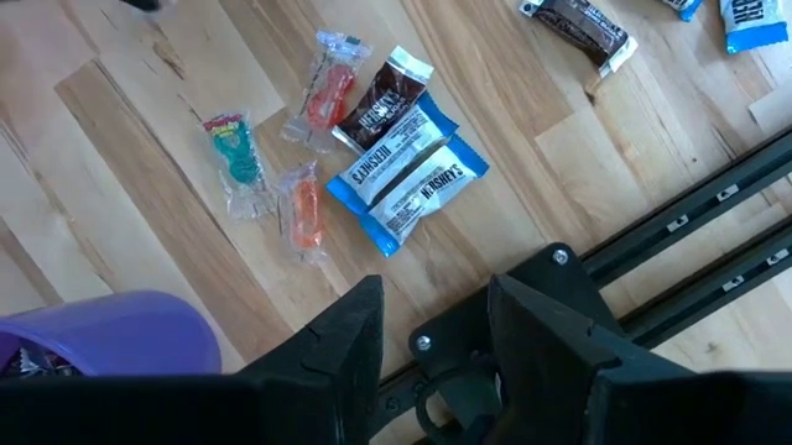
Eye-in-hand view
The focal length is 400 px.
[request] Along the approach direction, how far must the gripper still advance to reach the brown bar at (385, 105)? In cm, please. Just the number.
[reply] 18.2
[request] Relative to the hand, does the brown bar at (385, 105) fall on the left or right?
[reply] left
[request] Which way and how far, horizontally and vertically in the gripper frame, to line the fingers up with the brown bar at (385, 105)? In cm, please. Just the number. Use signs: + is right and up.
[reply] [-2.3, 3.4]
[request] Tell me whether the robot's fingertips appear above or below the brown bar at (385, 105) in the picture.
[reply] below
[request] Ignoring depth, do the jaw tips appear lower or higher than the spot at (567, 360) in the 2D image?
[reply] higher
